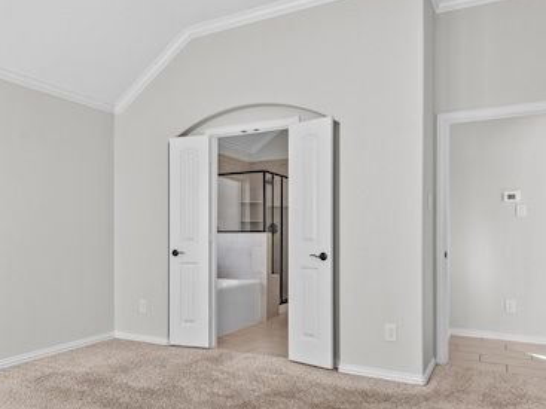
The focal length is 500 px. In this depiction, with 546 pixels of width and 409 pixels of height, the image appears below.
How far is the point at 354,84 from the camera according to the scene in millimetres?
3824

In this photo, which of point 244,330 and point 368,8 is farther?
point 244,330

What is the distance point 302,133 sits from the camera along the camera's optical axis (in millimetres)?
3966

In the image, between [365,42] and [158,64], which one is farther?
[158,64]

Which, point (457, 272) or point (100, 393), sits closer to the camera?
point (100, 393)

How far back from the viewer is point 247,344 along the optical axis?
4.63m

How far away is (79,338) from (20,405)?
5.01 feet

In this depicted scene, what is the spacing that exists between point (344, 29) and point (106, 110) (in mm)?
2322

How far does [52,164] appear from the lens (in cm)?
413

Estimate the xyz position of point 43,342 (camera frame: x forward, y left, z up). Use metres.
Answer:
(3.96, 1.92, -1.16)

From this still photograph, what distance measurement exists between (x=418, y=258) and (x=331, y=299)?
69cm

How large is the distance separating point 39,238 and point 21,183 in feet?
1.57

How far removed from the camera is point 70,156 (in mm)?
4300

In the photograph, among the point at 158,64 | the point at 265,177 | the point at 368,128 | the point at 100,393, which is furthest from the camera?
the point at 265,177

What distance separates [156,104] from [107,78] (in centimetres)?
50

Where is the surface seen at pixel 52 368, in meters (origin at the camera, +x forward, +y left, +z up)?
(3.60, 1.68, -1.25)

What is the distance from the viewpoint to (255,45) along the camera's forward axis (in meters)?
4.23

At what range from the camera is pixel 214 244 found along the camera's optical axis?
4441mm

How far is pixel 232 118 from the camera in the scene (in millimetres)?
4427

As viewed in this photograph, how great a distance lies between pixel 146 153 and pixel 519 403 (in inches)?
138

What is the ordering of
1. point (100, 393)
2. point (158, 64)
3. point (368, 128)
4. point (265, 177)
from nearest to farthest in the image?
point (100, 393) → point (368, 128) → point (158, 64) → point (265, 177)

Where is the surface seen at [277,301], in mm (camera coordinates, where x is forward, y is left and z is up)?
(6293, -41, -1219)

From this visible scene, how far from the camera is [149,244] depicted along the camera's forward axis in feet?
15.1
